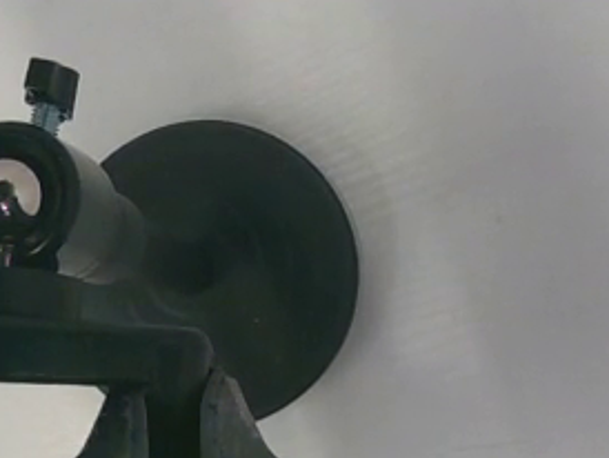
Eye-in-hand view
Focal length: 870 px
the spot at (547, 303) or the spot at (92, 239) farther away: spot at (547, 303)
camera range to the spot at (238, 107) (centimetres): 33.5
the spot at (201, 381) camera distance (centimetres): 13.9
